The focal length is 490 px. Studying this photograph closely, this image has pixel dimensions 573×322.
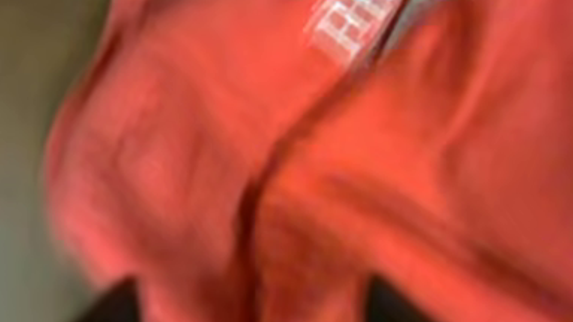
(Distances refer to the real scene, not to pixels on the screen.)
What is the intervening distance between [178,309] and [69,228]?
0.07 meters

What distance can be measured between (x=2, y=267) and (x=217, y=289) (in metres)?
0.10

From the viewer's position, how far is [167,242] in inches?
9.32

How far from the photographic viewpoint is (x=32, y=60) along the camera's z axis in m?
0.22

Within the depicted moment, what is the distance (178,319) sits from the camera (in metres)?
0.23

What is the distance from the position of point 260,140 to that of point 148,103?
0.191ft

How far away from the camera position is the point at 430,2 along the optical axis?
0.25 metres

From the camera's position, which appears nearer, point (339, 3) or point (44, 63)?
point (44, 63)

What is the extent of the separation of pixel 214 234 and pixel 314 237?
0.05m

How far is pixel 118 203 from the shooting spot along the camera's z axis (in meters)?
0.23

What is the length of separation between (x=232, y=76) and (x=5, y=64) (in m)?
0.11

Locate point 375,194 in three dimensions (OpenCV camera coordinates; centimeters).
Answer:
(4.2, 1.6, 23.9)

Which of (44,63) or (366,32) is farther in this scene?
(366,32)

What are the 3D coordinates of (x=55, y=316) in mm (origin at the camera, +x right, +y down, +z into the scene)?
(-111, 75, 231)

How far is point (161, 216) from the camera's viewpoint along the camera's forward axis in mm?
236

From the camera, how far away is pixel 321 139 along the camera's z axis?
246 millimetres

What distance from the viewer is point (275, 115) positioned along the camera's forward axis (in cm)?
24.4

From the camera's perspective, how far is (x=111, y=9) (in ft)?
0.75

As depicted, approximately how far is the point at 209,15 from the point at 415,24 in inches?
4.19

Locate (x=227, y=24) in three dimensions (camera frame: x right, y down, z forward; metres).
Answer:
(-0.029, -0.068, 0.236)
